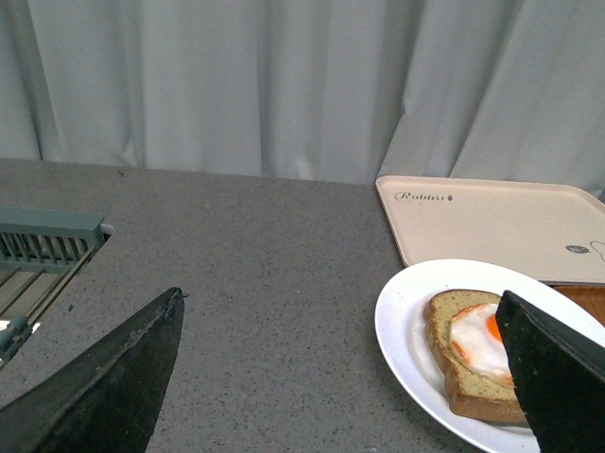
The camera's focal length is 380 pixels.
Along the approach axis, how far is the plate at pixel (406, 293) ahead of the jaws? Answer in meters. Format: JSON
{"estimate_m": 0.234}
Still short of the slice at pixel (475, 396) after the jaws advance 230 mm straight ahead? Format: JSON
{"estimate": false}
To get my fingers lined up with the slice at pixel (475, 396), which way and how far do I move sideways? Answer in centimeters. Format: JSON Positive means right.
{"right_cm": 12.2}
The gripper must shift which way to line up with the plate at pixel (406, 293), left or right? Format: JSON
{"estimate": "right"}
